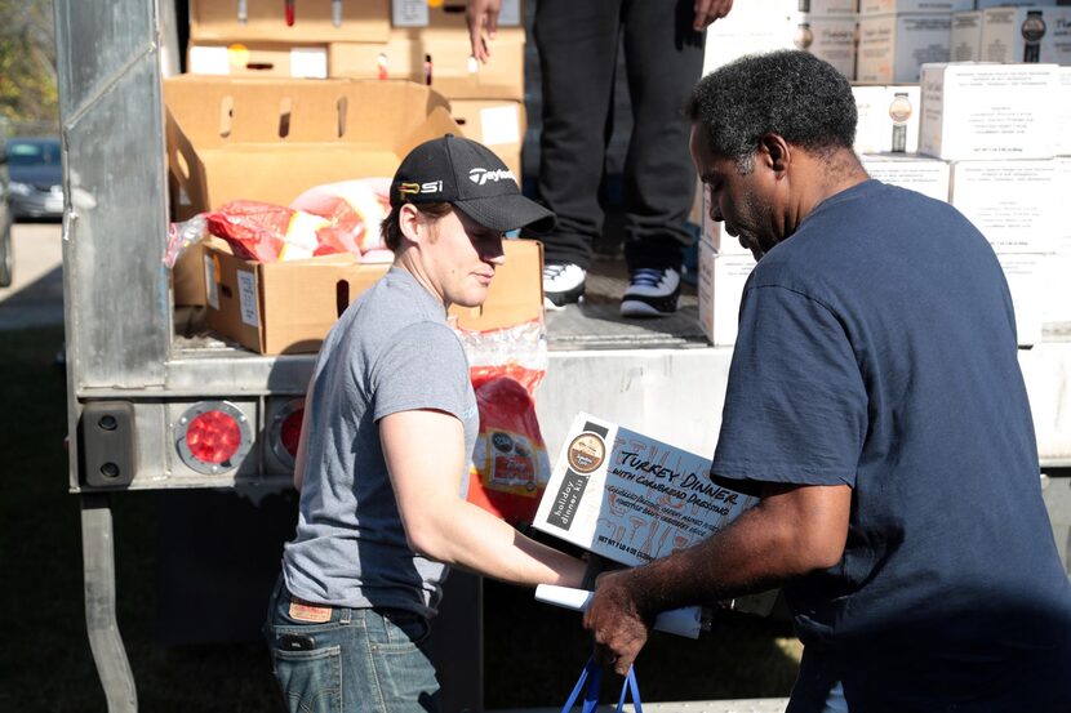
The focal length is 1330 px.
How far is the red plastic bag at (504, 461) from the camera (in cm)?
250.0
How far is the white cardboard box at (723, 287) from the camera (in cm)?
311.3
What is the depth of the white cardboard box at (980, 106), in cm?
314.1
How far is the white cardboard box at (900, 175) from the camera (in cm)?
316.0
